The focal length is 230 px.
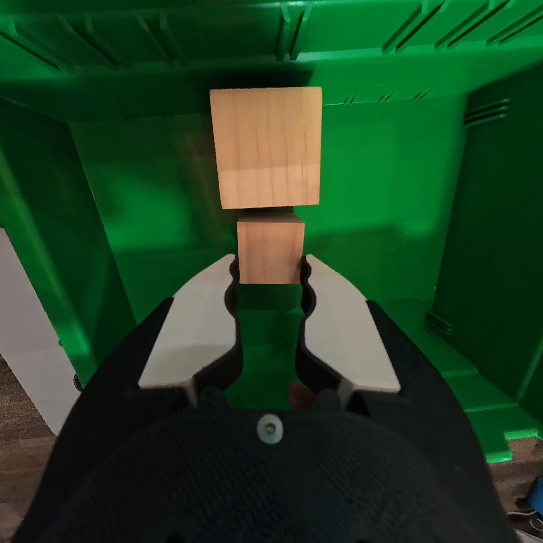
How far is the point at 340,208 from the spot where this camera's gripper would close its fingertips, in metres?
0.070

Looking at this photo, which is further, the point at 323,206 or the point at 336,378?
the point at 323,206

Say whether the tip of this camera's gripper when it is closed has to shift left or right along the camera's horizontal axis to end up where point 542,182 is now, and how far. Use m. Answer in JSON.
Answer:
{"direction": "right", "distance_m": 0.147}

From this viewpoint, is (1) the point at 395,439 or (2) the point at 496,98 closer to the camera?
(1) the point at 395,439

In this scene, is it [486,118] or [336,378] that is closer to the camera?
[336,378]

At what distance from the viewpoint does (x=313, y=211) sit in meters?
0.170

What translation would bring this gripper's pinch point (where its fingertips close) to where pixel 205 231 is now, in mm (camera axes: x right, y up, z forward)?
(-49, 23, 24)

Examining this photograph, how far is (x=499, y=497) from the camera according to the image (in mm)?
1674

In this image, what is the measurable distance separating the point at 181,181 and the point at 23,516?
2.464m

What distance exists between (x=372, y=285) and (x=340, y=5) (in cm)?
16.9

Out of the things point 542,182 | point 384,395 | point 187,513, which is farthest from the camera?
point 542,182

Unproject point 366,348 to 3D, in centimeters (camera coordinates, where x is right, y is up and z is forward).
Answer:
(3.1, -2.5, 7.4)

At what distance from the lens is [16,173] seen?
4.38 inches

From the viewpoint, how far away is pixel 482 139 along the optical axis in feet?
0.488

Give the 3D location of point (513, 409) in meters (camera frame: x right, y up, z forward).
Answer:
(0.155, -0.088, 0.146)

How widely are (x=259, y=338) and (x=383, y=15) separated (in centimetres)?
20.3

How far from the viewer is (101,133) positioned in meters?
0.144

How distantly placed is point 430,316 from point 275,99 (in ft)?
0.694

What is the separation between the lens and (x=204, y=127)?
146mm

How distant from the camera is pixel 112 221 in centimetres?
16.3

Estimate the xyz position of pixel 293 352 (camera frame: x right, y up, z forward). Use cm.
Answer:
(1.9, -7.1, 20.0)

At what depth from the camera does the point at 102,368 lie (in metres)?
0.066

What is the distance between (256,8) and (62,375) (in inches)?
11.52

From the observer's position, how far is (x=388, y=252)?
18.6cm

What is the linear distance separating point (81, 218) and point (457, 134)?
25.9cm

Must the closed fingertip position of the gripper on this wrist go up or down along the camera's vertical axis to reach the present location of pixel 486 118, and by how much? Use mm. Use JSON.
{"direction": "up", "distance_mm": 88}

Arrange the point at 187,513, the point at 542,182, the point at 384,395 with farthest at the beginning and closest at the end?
the point at 542,182, the point at 384,395, the point at 187,513
